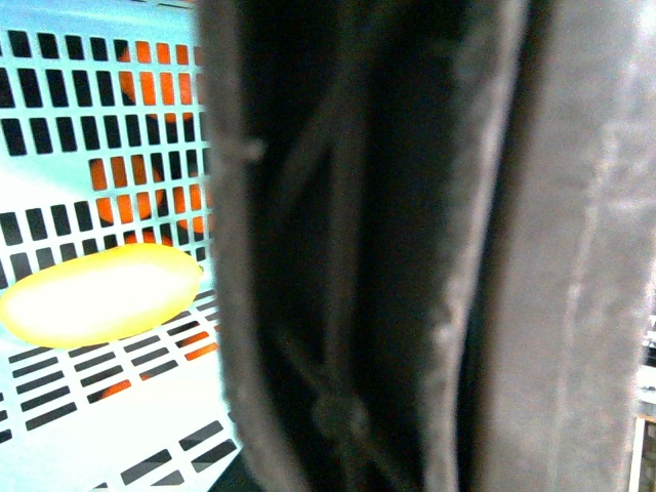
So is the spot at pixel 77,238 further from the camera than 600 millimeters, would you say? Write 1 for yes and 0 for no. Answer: 0
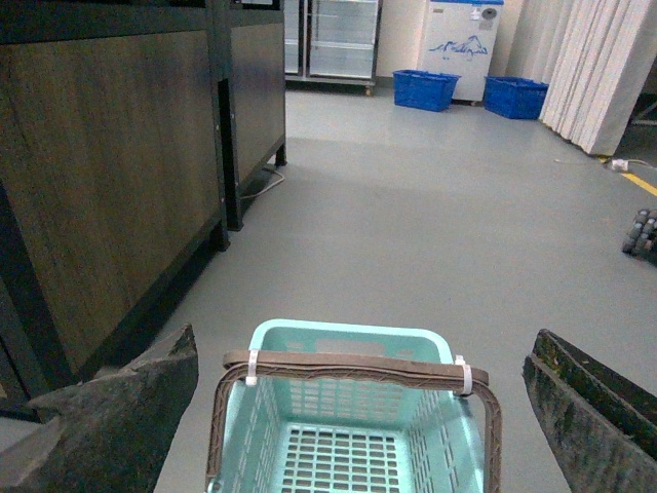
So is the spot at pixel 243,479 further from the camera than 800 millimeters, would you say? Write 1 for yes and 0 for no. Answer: 0
